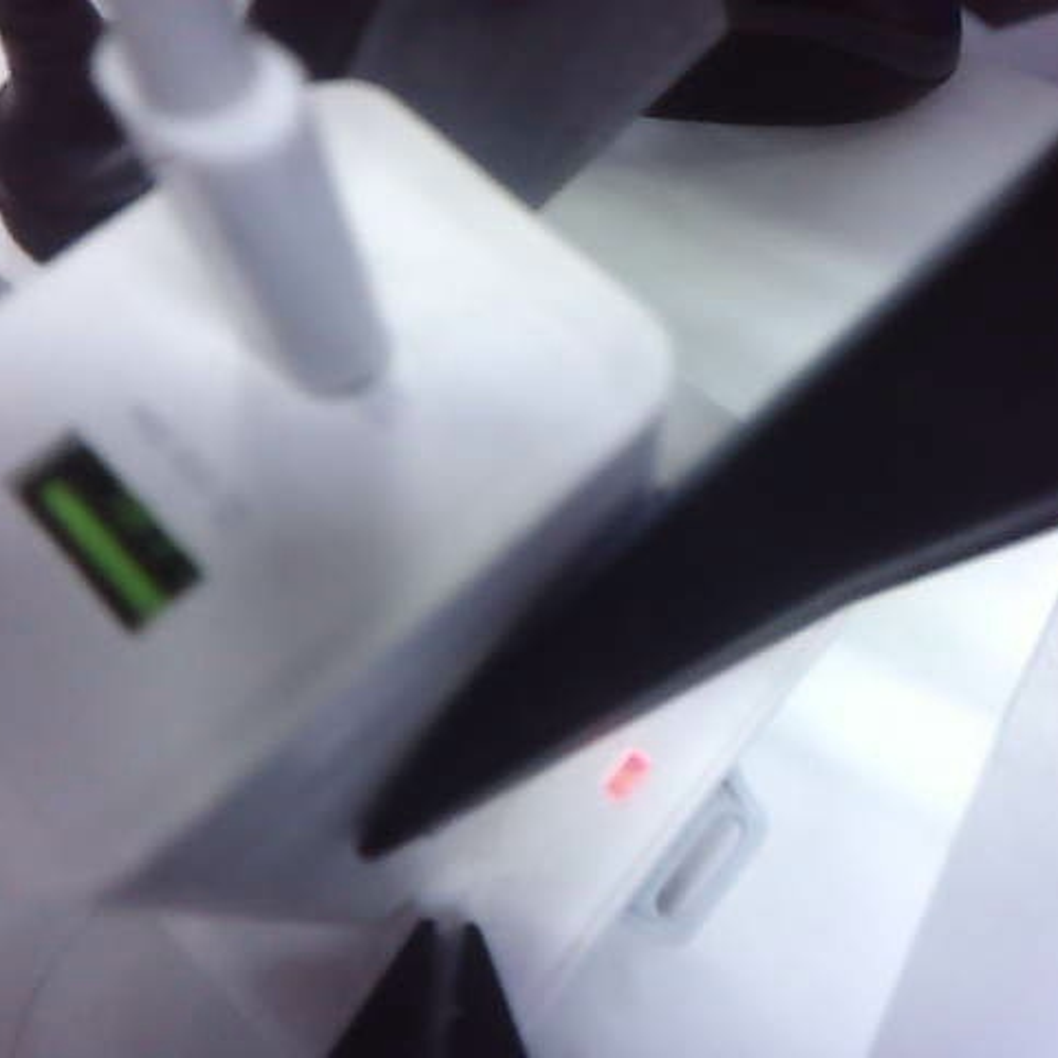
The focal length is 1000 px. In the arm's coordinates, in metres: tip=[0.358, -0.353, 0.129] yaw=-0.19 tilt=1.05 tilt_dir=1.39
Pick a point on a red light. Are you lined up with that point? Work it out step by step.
Red light: pixel (622, 787)
Going straight down, the gripper lands at: (475, 990)
Offset right in the image ≈ 0.019 m
Offset up in the image ≈ 0.023 m
Image right, in the arm's axes = (cos(yaw), sin(yaw)) = (cos(-0.19), sin(-0.19)) = (0.982, -0.189)
Image up, in the arm's axes = (-sin(yaw), cos(yaw)) = (0.189, 0.982)
Move = offset right × image right + offset up × image up = 0.019 × (0.982, -0.189) + 0.023 × (0.189, 0.982) = (0.023, 0.019) m
Target = tip + move = (0.358, -0.353) + (0.023, 0.019) = (0.381, -0.334) m
Length of the move = √(0.023² + 0.019²) = 0.030 m
Lined up (within 0.02 m)? 0.030 ≥ 0.02, so no
